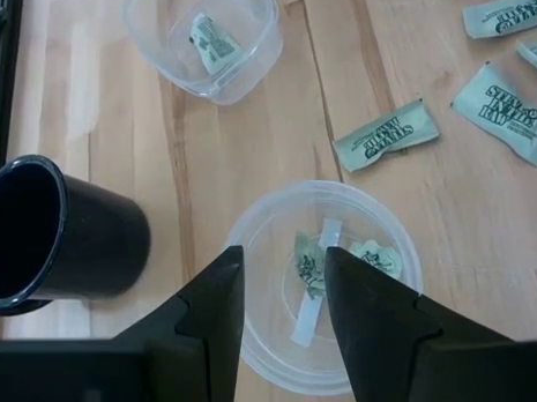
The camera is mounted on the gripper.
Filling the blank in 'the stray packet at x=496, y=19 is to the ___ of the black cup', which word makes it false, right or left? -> Left
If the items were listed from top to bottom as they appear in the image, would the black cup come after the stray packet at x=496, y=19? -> Yes
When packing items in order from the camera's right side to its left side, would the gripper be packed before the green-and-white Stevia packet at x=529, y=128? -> No
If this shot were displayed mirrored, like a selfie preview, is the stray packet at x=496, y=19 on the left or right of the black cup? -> Left
